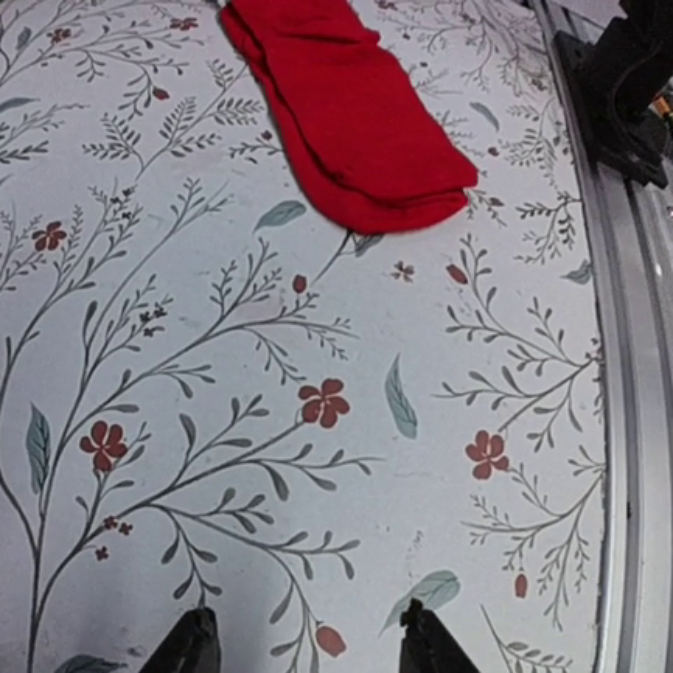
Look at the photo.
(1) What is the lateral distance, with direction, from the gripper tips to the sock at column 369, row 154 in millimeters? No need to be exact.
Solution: 27 mm to the right, approximately.
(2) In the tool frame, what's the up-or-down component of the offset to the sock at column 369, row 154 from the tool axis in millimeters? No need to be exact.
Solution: 76 mm up relative to the gripper axis.
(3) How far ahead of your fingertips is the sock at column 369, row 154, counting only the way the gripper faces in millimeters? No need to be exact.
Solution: About 184 mm, forward only.
